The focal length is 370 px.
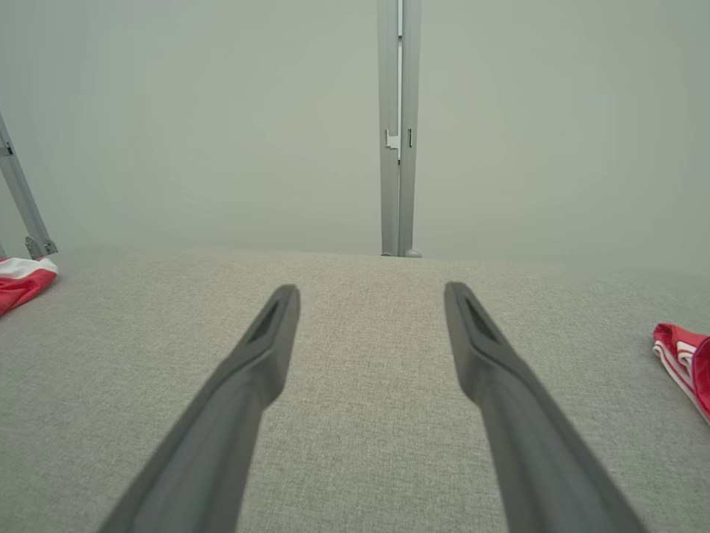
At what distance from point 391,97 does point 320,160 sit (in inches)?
7.57

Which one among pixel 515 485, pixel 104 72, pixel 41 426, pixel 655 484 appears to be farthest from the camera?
pixel 104 72

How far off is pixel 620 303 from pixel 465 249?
42.9 cm

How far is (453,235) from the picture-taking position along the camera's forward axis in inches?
31.41

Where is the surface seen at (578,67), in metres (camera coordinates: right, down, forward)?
(0.386, -0.343, 0.615)

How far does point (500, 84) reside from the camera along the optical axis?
65.5cm

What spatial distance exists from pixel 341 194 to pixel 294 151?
0.134 metres

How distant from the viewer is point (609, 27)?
581 millimetres

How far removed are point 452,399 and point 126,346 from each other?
29.9 cm

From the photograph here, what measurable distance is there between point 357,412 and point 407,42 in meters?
0.655

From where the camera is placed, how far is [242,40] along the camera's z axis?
71.2 centimetres

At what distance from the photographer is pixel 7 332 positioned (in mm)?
381

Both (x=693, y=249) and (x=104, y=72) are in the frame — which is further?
(x=104, y=72)

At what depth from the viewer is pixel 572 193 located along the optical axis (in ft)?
2.307

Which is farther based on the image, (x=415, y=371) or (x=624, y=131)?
(x=624, y=131)

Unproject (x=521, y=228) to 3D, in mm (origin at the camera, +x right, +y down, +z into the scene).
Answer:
(348, -79, 757)

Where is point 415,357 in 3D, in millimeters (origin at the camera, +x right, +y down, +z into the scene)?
(52, 78, 311)

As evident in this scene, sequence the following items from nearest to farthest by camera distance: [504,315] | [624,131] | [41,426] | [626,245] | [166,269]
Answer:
[41,426] → [504,315] → [166,269] → [624,131] → [626,245]

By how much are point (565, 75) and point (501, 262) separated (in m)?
0.396

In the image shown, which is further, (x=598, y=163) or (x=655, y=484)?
(x=598, y=163)

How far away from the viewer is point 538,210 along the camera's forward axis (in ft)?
2.404

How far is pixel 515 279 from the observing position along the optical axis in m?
0.440

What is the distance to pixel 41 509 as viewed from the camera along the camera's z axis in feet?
0.725
